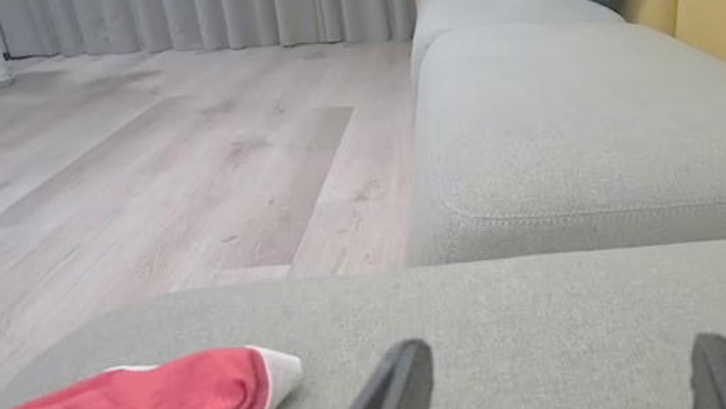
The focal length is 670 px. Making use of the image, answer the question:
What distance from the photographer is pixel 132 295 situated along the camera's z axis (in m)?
1.326

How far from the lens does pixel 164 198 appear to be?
179.0 cm

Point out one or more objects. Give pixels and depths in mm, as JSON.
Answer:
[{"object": "floor", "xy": [25, 176], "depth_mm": 2086}]

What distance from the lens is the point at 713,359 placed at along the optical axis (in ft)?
0.280

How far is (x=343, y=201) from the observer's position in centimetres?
164.6

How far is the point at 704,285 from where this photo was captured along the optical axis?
368 millimetres

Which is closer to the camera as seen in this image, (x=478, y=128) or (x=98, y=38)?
(x=478, y=128)

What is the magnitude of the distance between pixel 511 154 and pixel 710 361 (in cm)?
63.0

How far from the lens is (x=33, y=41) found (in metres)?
3.998

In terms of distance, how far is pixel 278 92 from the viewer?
2.807 metres

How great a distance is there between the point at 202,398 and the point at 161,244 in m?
1.271

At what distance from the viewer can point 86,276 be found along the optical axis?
1427 millimetres

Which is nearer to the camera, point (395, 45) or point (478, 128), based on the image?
point (478, 128)

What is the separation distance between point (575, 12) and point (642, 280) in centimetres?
148.8

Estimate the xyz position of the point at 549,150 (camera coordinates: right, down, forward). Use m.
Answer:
(0.194, -0.060, 0.694)

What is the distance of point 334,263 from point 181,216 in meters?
0.488

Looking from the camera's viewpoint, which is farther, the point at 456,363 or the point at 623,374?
the point at 456,363

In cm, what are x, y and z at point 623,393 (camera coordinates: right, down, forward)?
(11.8, 8.7, 28.4)
